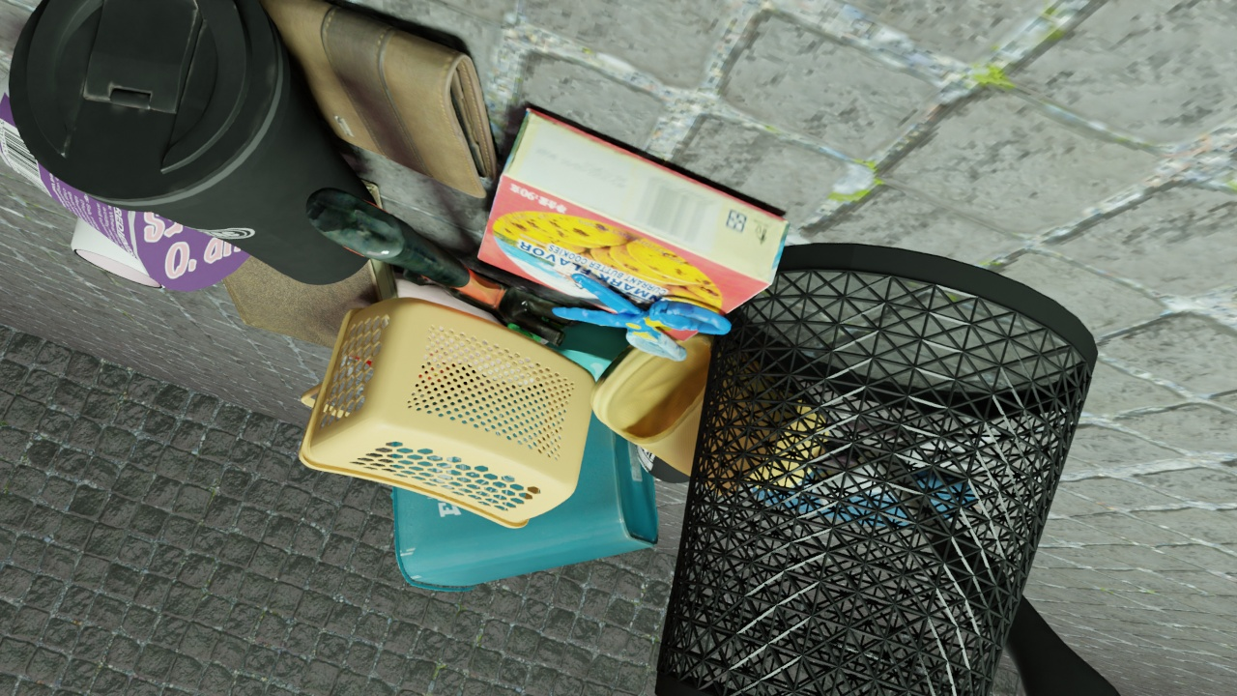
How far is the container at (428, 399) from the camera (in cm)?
66.4
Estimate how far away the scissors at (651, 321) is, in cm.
52.9
